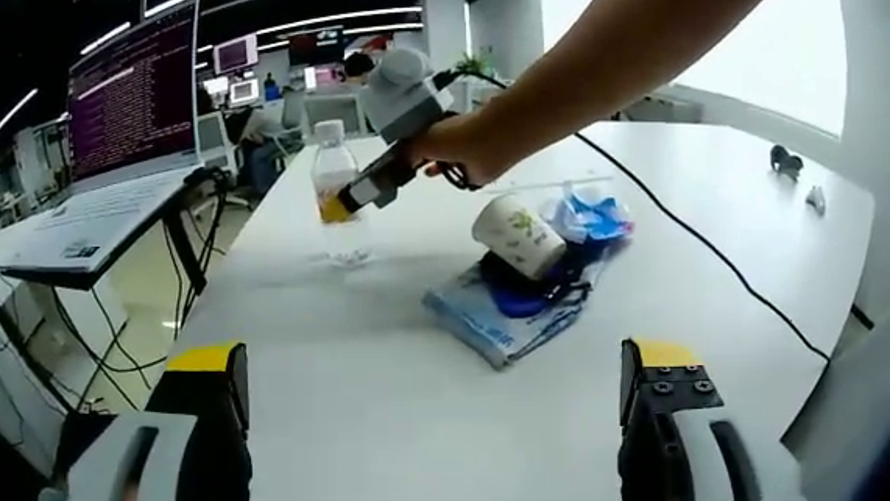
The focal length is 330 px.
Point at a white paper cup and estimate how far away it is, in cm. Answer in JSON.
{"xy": [519, 236], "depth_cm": 31.5}
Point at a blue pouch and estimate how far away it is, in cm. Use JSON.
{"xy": [508, 306], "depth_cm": 30.4}
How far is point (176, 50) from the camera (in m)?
0.329
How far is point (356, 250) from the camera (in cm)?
39.8
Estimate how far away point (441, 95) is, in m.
0.295
